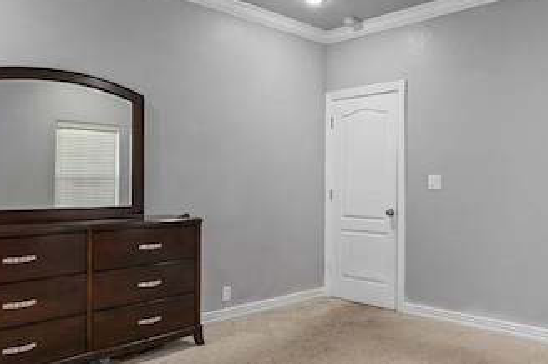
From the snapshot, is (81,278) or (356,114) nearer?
(81,278)

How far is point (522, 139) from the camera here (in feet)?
11.2

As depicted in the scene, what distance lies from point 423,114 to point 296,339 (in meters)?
2.17

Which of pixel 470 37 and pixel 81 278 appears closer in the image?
pixel 81 278

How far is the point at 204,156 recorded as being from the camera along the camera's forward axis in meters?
4.10

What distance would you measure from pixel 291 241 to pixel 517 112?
91.8 inches

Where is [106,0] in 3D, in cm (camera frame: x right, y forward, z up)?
(-113, 364, 125)

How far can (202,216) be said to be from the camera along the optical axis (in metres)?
4.08

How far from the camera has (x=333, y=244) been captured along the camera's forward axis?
15.9ft

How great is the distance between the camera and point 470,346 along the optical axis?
322 centimetres

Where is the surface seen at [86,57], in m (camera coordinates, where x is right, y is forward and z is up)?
(-1.23, 3.55, 0.84)

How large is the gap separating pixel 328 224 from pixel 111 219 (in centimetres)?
216

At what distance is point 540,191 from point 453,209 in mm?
734

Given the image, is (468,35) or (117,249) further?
(468,35)

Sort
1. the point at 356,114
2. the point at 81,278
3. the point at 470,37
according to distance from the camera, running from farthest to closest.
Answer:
the point at 356,114 → the point at 470,37 → the point at 81,278

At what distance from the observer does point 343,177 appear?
4787 millimetres

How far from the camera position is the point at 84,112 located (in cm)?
350

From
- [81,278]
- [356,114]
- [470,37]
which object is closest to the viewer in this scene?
[81,278]

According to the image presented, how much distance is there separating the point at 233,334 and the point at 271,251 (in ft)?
3.15

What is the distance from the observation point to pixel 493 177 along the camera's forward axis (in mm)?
3584

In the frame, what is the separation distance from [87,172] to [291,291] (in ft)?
6.96

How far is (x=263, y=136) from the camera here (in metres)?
4.48

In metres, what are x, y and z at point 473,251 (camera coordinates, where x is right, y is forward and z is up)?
(1.63, 3.69, -0.57)
